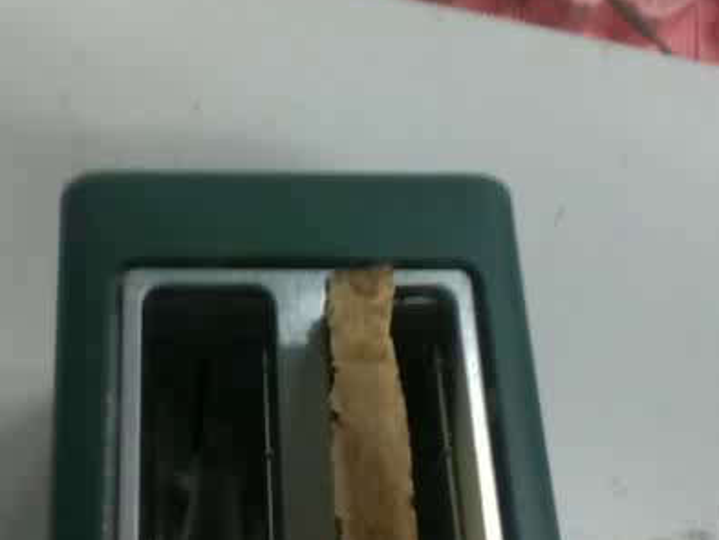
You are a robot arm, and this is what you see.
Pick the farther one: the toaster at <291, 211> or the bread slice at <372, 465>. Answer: The toaster
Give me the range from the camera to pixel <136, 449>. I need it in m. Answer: Roughly 0.267m
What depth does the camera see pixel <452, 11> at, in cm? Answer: Roughly 56.6cm
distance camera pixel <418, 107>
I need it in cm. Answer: Roughly 53.2cm
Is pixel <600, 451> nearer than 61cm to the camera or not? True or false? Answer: True
